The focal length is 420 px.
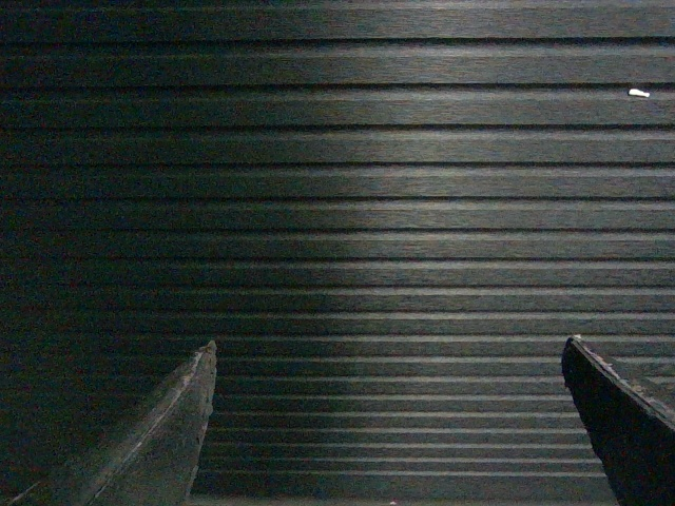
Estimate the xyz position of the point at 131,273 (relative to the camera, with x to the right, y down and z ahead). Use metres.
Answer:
(-0.160, 0.009, 0.316)

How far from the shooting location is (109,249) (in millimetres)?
304

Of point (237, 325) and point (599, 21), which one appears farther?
point (237, 325)

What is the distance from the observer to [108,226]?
291mm

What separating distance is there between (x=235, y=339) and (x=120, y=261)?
0.104m

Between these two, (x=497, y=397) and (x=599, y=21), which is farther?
(x=497, y=397)

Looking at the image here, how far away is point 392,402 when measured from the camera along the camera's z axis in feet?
1.219

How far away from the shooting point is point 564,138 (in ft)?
0.855

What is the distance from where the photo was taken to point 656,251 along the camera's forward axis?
310mm

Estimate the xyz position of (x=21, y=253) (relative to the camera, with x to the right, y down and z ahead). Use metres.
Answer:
(-0.236, -0.006, 0.308)

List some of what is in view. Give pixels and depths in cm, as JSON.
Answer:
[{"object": "small white fleck", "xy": [638, 94], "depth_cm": 24.6}, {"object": "panel", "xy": [369, 211], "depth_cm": 28.5}]

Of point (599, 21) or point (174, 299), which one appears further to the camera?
point (174, 299)

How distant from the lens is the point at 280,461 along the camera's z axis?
0.416 meters

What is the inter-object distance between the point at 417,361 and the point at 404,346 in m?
0.019

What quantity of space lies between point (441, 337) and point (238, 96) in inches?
9.10

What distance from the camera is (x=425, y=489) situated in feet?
1.438

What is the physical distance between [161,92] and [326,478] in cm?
37.5

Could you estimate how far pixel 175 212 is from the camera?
0.287 meters
